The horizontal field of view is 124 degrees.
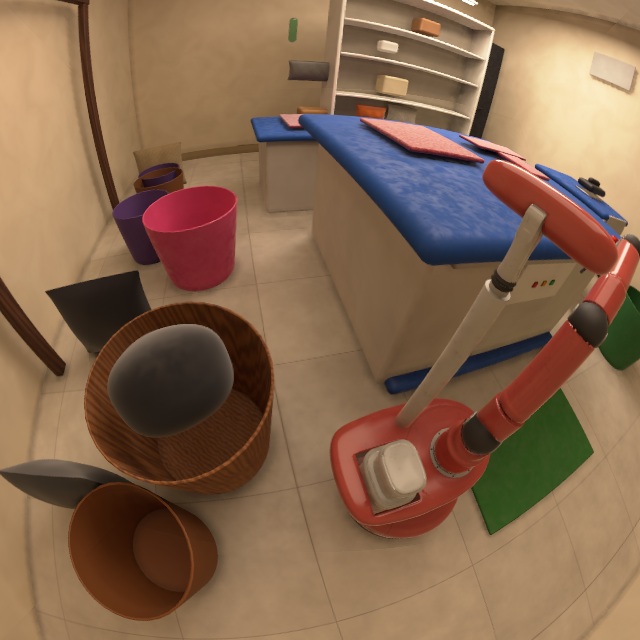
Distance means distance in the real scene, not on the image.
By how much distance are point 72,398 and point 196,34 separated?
13.142ft

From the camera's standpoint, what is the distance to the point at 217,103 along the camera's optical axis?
9.735 feet

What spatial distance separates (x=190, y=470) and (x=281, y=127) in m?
2.388

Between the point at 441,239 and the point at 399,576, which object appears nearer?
the point at 441,239

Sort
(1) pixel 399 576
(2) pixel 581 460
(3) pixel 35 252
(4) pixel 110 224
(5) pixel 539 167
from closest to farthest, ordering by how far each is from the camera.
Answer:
(1) pixel 399 576, (2) pixel 581 460, (3) pixel 35 252, (5) pixel 539 167, (4) pixel 110 224

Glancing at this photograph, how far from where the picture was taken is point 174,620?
1.954 feet

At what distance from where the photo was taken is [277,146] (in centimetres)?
194.0

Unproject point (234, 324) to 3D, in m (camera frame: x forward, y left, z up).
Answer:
(0.976, 0.291, -0.015)

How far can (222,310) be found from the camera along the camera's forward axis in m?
0.955

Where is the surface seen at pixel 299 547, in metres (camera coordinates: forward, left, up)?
(0.886, 0.078, -0.862)

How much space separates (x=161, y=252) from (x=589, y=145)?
4.479m

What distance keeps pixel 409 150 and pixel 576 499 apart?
1965 millimetres

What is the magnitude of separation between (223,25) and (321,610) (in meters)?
4.992

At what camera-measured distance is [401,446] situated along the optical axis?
67.6 centimetres

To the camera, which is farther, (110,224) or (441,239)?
(110,224)

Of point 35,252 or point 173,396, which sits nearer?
point 173,396

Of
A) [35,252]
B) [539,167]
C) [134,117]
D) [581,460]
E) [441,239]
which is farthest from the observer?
[134,117]

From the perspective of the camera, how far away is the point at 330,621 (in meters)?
0.681

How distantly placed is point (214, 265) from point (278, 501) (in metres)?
1.274

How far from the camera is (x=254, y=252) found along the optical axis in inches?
79.04

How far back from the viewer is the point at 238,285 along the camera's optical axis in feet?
5.827

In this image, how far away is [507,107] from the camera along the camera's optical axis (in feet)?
9.815

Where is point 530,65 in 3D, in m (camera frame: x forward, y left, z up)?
(2.246, -2.947, 3.563)
